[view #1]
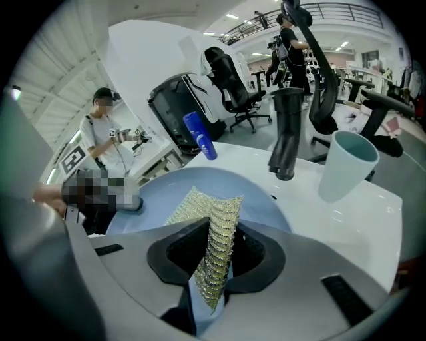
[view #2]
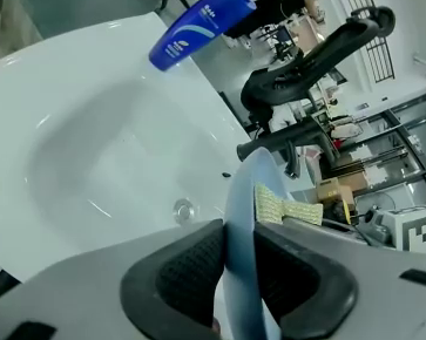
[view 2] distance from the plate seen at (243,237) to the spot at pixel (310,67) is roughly 820mm
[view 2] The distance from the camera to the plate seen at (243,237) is 106mm.
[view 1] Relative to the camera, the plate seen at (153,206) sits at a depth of 150mm.
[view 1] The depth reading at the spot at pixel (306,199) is 169mm.
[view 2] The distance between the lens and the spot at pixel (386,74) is 3545mm.
